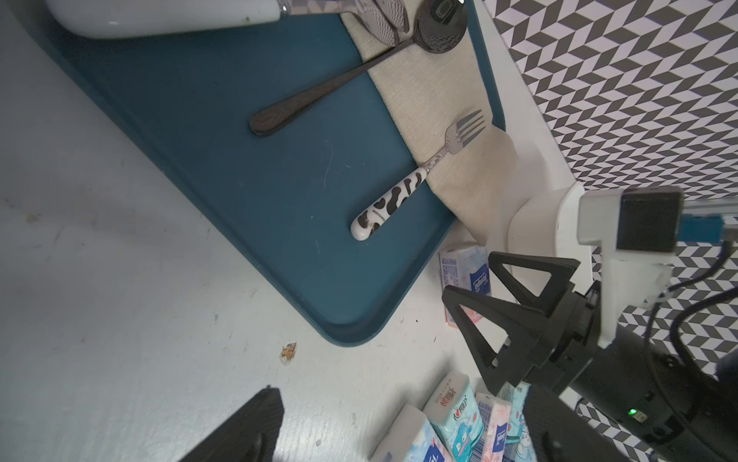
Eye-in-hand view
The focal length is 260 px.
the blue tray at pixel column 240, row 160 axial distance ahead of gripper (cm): 8.1
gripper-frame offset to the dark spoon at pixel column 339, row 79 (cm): left 3.1, up 10.1 and forward 13.6
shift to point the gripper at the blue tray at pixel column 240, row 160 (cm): left 7.9 and up 6.2
